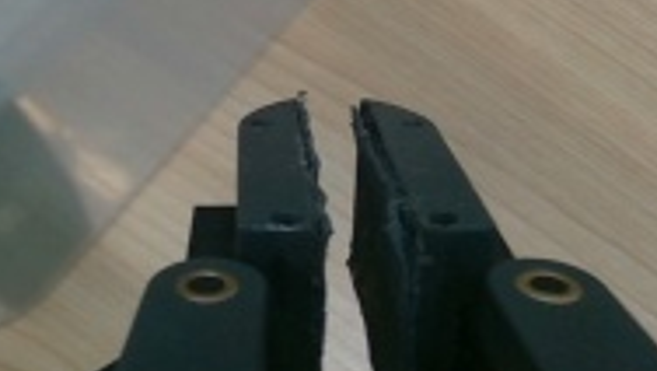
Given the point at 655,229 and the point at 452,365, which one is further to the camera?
the point at 655,229

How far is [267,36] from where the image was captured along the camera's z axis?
0.218 m

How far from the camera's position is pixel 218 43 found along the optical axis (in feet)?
0.644

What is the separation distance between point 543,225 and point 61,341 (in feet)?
0.417

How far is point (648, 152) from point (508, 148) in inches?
1.55

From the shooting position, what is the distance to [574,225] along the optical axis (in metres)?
0.210

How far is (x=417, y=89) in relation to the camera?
0.220 metres

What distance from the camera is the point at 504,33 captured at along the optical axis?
0.755ft

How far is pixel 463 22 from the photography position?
0.230 meters

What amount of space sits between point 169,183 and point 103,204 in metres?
0.019

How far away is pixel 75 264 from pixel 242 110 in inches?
2.41

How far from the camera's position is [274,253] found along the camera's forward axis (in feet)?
0.261

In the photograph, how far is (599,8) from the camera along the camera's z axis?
0.778ft

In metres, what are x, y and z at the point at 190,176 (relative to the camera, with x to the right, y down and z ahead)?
(-0.037, -0.003, 0.203)

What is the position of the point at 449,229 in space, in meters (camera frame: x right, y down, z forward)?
(0.012, 0.004, 0.079)

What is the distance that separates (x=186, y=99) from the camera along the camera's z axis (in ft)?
0.654

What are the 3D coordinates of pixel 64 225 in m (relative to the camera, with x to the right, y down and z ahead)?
(-0.062, 0.009, 0.175)

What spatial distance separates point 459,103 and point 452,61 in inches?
0.55

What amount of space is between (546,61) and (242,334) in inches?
7.25
